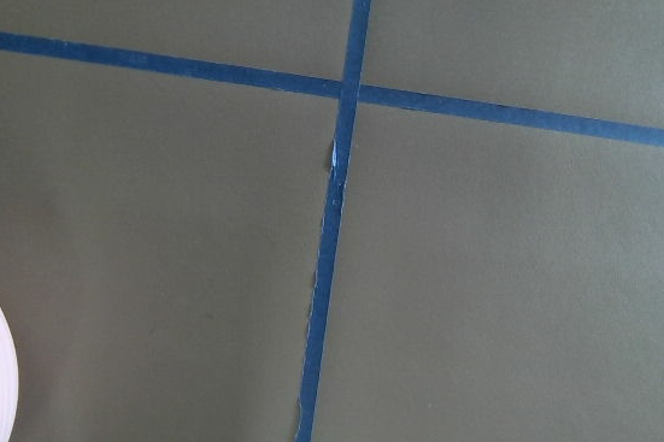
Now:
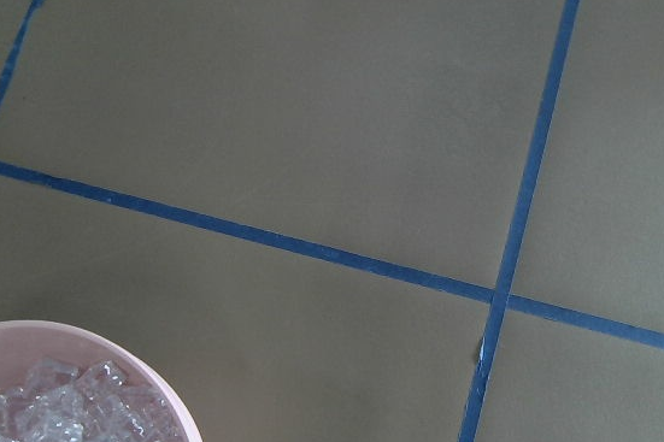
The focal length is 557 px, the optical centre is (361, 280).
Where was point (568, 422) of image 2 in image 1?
[438, 223]
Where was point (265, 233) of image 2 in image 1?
[49, 41]
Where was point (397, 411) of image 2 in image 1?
[243, 238]
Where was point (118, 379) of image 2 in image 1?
out of view
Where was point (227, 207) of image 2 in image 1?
out of view
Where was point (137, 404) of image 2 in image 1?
out of view
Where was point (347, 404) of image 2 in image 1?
[184, 237]
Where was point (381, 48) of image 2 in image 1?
out of view
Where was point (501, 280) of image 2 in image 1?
[349, 68]
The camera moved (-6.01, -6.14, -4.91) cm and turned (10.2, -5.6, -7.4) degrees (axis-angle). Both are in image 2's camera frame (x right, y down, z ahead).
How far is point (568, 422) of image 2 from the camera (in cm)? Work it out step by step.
Same point in image 1: (438, 223)
Lens distortion: small
Without the rotation = (438, 223) rotated by (-10.2, 5.6, 7.4) degrees = (495, 336)
Disparity in y = 336 − 422 = -86 px
Pixels from centre = 336 − 280 = 56 px
Depth = (focal length × move down − pixels from centre × move ahead) ÷ disparity = (557 × (-6.14) − 56 × (-4.91)) ÷ (-86) = (-3419.98 − (-274.96)) ÷ (-86) = -3145.02 ÷ (-86) = 36.6 cm
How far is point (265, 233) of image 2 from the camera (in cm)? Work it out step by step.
Same point in image 1: (49, 41)
Lens distortion: small
Without the rotation = (49, 41) rotated by (-10.2, 5.6, 7.4) degrees = (156, 128)
Disparity in x = 156 − 265 = -109 px
Pixels from centre = 156 − 361 = -205 px
Depth = (focal length × move right − pixels from centre × move ahead) ÷ disparity = (557 × (-6.01) − (-205) × (-4.91)) ÷ (-109) = (-3347.57 − 1006.55) ÷ (-109) = -4354.12 ÷ (-109) = 39.9 cm
